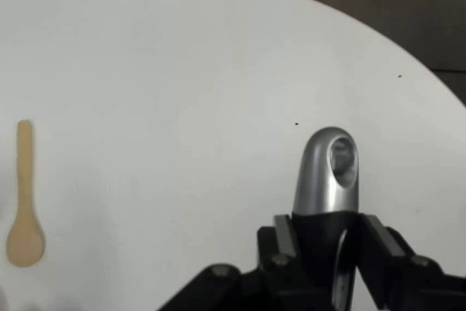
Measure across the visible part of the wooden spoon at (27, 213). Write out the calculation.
Physical size ≈ 12.1 cm
Edge pixels: (24, 267), (32, 131)
Size in pixels = √((32 - 24)² + (267 - 131)²) = 136 px
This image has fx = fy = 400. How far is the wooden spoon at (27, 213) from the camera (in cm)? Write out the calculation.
Depth = focal length × physical size / size in pixels = 400 × 12.1 / 136 = 35.6 cm
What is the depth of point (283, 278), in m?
0.12
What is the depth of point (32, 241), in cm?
36.1
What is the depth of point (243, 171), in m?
0.41
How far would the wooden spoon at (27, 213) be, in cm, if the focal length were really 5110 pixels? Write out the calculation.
Depth = focal length × physical size / size in pixels = 5110 × 12.1 / 136 = 454.6 cm
